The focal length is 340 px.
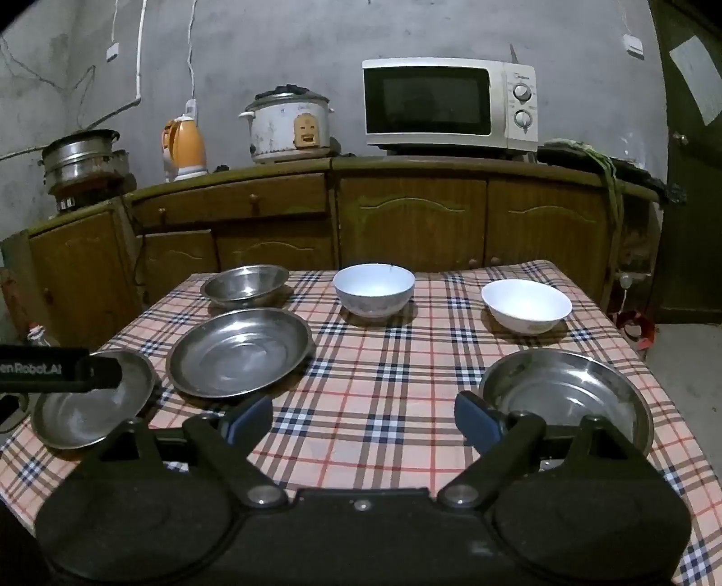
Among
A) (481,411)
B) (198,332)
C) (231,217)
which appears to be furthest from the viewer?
(231,217)

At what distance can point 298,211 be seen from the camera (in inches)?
31.90

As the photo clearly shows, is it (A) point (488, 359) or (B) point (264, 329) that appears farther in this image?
(B) point (264, 329)

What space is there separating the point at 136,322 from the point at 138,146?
135.0 centimetres

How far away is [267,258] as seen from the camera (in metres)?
0.911

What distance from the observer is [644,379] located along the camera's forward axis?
330mm

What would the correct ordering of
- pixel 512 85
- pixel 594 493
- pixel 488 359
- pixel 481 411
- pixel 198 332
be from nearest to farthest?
pixel 594 493
pixel 481 411
pixel 488 359
pixel 198 332
pixel 512 85

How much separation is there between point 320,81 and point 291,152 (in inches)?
17.57

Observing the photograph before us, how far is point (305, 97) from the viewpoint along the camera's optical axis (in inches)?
33.17

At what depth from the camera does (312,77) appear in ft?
3.444

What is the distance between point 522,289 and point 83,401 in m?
0.713

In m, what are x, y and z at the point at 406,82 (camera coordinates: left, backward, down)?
(-0.111, -0.693, -0.592)

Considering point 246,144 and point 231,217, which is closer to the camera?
point 231,217

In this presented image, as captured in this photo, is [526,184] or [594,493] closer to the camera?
[594,493]

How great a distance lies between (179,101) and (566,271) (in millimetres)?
1679

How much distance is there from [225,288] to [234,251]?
35.2cm

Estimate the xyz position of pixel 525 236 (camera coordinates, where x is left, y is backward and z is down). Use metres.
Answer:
(-0.401, -0.741, -0.197)

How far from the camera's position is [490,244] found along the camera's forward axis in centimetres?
77.0

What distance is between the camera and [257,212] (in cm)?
82.8

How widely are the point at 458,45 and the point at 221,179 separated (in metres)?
0.971

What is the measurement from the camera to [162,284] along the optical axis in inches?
40.12

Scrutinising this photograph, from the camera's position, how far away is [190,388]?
373 mm

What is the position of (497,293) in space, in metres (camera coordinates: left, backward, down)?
(-0.223, -0.522, -0.039)
